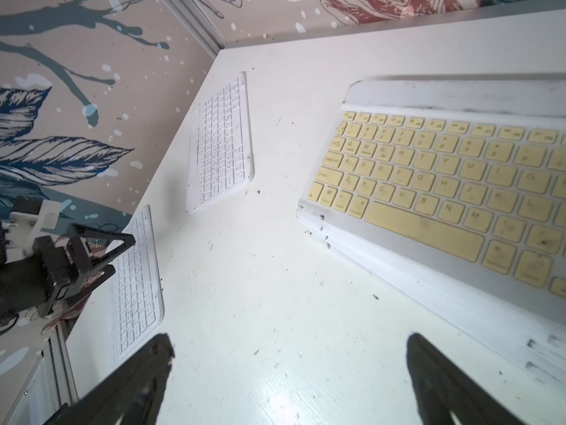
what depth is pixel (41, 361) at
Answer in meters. Approx. 0.548 meters
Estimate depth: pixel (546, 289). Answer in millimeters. Approx. 141 millimeters
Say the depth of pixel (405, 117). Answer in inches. Approx. 8.7 inches
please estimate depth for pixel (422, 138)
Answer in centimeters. Approx. 20.5 centimeters
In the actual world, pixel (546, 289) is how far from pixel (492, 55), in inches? Approx. 8.6 inches
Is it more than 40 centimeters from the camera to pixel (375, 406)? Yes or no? No
